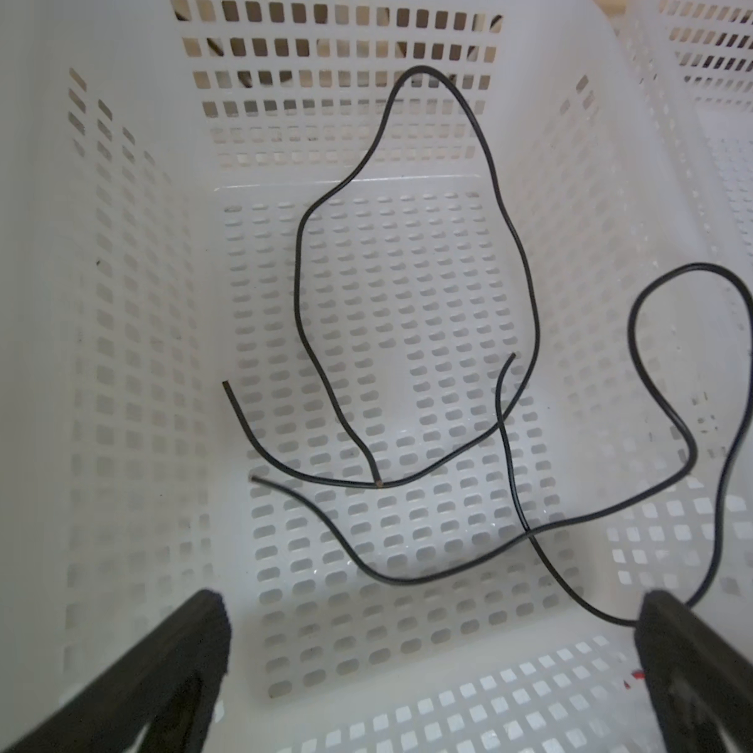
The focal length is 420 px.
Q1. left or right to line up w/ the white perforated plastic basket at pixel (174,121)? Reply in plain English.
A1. Compared with the jaws, the white perforated plastic basket at pixel (174,121) is off to the left.

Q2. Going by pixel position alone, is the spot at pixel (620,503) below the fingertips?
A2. No.

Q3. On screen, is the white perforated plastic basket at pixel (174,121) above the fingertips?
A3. Yes.

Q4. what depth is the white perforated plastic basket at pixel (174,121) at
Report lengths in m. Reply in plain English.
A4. From the lens, the white perforated plastic basket at pixel (174,121) is about 0.218 metres away.

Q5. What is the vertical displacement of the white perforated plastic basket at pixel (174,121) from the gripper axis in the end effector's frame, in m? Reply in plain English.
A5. In end-effector coordinates, the vertical delta from the gripper's pointing axis to the white perforated plastic basket at pixel (174,121) is 0.100 metres up.

